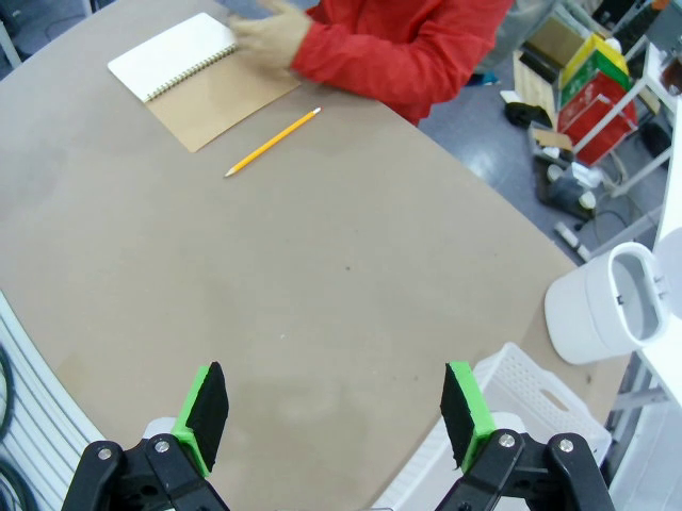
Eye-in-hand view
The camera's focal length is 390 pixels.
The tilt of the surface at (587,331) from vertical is 1 deg.
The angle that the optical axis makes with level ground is 66 deg.
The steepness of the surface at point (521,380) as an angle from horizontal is 76 deg.
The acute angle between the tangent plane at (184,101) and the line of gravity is 90 deg.
